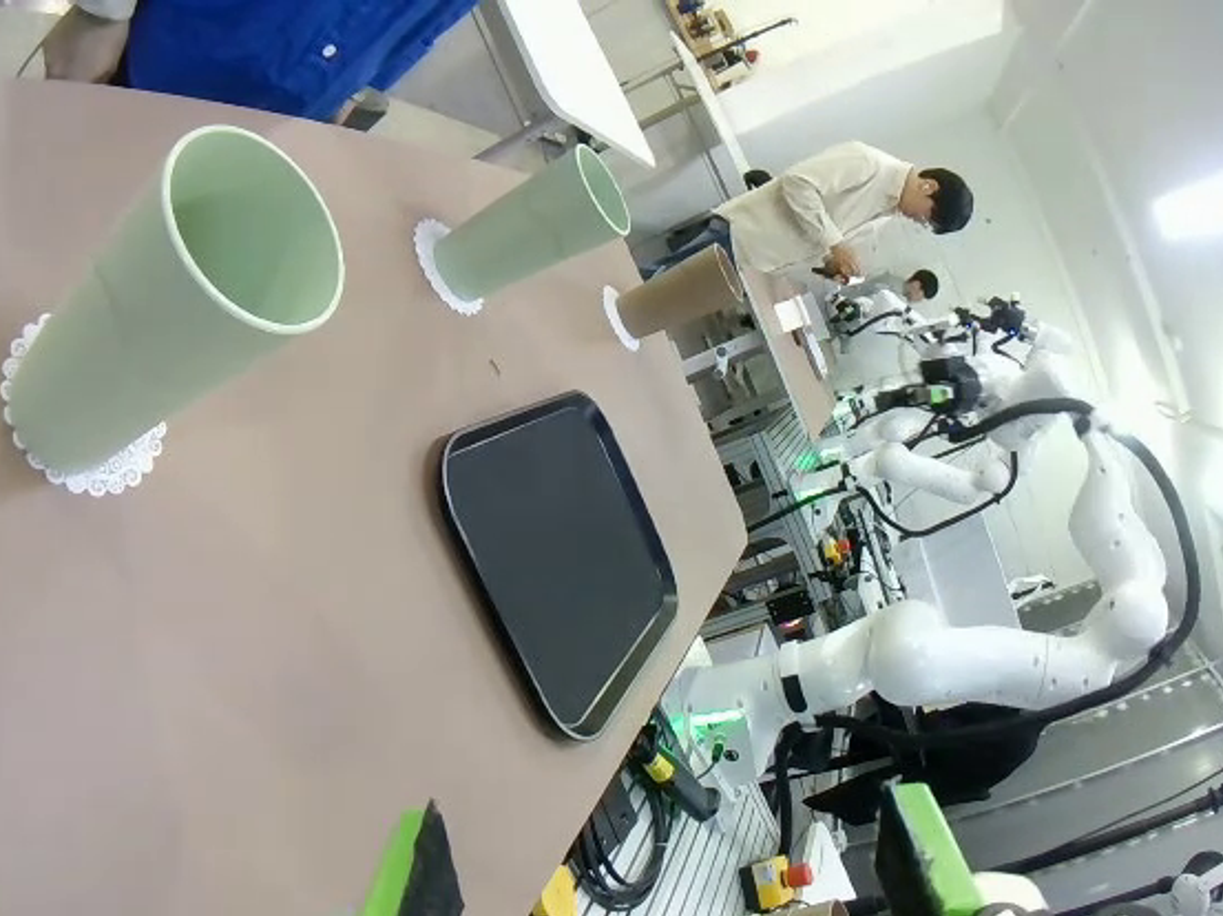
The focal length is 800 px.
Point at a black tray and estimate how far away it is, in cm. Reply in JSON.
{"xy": [542, 507], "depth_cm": 67.8}
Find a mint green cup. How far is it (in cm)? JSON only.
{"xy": [169, 282], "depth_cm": 20.1}
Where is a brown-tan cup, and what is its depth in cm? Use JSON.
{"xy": [699, 286], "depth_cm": 100.5}
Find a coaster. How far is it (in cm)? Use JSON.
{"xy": [120, 474], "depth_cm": 31.2}
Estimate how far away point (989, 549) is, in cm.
269.6
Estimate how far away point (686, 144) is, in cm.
388.6
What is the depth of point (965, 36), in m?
3.507
